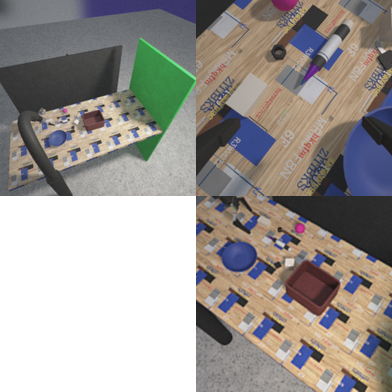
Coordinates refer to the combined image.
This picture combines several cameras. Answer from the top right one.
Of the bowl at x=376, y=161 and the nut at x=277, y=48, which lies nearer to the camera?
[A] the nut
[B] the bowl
B
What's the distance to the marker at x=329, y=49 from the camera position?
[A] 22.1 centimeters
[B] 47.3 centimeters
A
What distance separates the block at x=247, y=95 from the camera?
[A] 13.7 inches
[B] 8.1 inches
B
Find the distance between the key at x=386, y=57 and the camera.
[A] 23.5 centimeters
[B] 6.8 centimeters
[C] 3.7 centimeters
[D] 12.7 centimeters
A
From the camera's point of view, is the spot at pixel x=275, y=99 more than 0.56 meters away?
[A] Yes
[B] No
B
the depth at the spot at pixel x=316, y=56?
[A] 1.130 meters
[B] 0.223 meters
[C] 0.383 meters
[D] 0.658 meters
B
